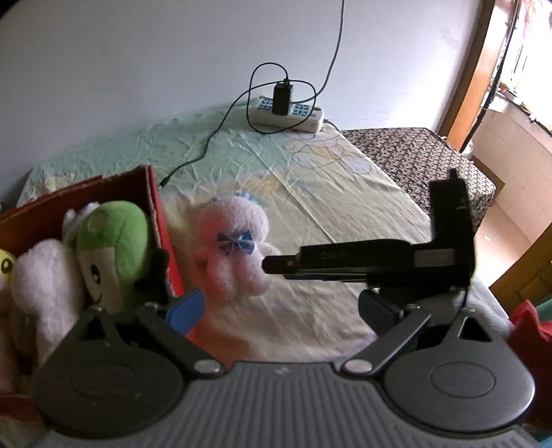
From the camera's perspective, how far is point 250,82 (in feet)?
1.82

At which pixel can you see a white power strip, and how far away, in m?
(288, 119), 0.519 m

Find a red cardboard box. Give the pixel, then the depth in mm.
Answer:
[157, 221], 171 mm

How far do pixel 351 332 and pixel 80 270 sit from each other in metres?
0.27

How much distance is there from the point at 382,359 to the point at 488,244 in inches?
80.31

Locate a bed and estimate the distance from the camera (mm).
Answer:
(311, 186), 414 mm

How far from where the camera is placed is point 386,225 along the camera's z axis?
0.38m

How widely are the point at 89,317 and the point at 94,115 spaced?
575mm

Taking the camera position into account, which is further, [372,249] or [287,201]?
[287,201]

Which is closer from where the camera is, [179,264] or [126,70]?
[179,264]

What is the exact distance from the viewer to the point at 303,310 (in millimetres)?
272

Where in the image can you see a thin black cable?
(207, 145)

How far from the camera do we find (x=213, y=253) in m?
0.27

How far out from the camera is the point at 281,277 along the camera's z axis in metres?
0.30

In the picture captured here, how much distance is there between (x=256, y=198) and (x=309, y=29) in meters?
0.50

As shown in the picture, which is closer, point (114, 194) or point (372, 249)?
point (372, 249)

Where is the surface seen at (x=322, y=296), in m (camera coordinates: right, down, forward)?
(0.043, 0.077, 0.286)

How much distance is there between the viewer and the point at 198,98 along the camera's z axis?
53.5cm

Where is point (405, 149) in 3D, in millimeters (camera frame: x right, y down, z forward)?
(438, -292, 828)

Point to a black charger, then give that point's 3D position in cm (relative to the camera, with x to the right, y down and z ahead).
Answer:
(283, 97), at (-0.2, -27.3, 48.0)

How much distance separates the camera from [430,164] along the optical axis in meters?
0.79

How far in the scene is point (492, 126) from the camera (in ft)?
5.13

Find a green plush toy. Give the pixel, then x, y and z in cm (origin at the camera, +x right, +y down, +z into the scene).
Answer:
[114,248], at (-11.0, 1.2, 14.0)
